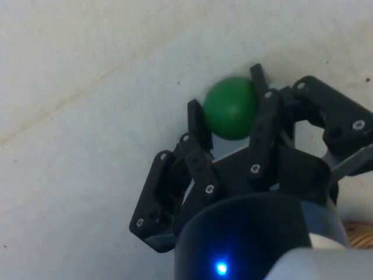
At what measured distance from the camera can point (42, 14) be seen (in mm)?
249

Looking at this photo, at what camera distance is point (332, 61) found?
239 millimetres

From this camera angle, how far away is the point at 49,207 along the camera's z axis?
350 millimetres

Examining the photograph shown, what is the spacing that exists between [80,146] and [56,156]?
0.090ft

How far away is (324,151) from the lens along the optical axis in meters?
0.276

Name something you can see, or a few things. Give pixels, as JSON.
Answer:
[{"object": "ball", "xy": [231, 108]}]

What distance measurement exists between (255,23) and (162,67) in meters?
0.071

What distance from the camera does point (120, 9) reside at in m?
0.240

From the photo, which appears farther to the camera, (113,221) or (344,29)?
(113,221)

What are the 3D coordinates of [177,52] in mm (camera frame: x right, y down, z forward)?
(-7, -66, 250)

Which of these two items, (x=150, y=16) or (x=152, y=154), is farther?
(x=152, y=154)

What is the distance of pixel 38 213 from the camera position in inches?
14.03

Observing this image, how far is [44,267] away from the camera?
0.402 m

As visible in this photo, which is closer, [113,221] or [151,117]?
[151,117]

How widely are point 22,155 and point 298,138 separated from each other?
237 millimetres

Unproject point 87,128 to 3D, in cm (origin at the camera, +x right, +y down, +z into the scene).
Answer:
(-8.3, -1.5, 29.5)

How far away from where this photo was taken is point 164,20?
0.239m

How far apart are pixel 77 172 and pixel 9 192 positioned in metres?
0.080
